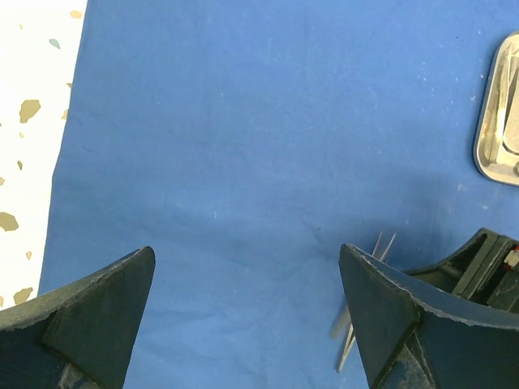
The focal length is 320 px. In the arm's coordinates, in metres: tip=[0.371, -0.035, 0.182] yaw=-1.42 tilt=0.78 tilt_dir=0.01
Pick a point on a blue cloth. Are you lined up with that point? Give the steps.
Blue cloth: at (249, 137)
Spot straight below the gripper: (230, 211)
Gap right in the image: about 0.018 m
Gap up in the image: about 0.071 m
Image right, in the arm's axes = (cos(yaw), sin(yaw)) = (cos(-1.42), sin(-1.42)) = (0.150, -0.989)
Image up, in the arm's axes = (-sin(yaw), cos(yaw)) = (0.989, 0.150)
Move = gap right * image right + gap up * image up = 0.018 * (0.150, -0.989) + 0.071 * (0.989, 0.150) = (0.073, -0.007) m
New position = tip + move = (0.371, -0.035) + (0.073, -0.007) = (0.444, -0.042) m
Distance to move = sqrt(0.073^2 + (-0.007)^2) = 0.073 m
Lined up (within 0.02 m)? 0.073 >= 0.02, so no
